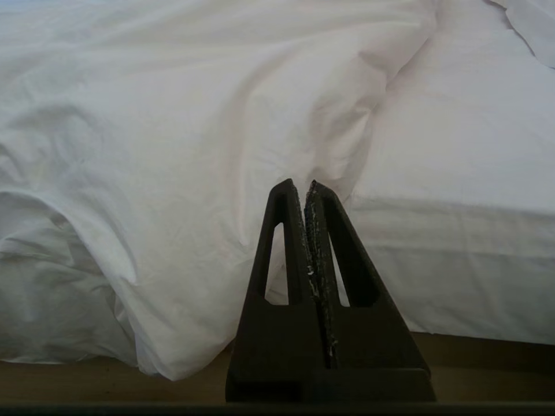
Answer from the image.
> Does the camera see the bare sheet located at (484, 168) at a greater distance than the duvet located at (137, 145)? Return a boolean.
true
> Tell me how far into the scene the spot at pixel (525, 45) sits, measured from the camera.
~56.3 centimeters
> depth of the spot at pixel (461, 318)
~47.2 centimeters
